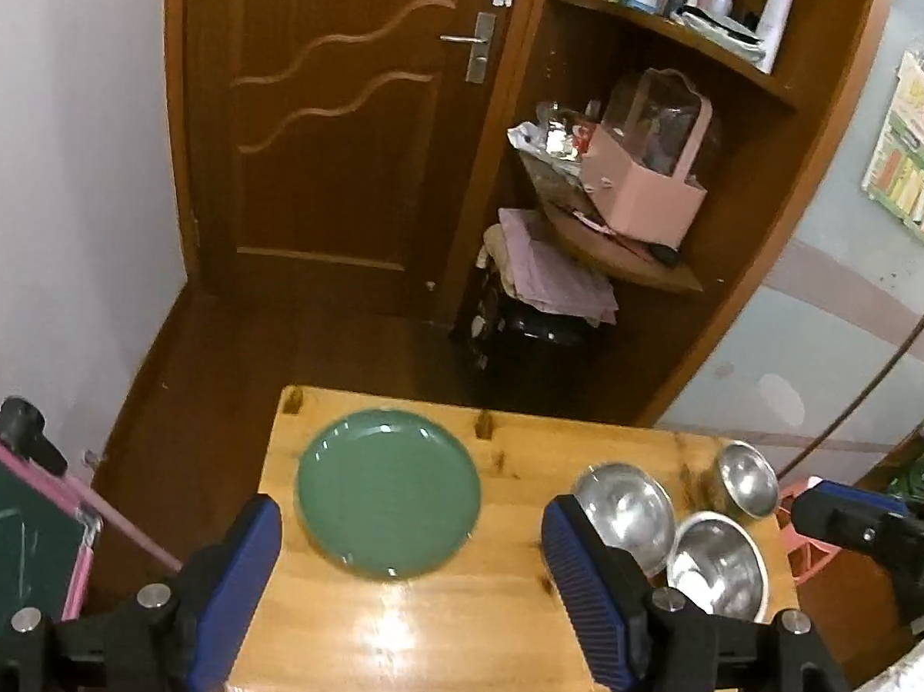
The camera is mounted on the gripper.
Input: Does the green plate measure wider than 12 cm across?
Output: Yes
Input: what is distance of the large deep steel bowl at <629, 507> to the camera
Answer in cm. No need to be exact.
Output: 43
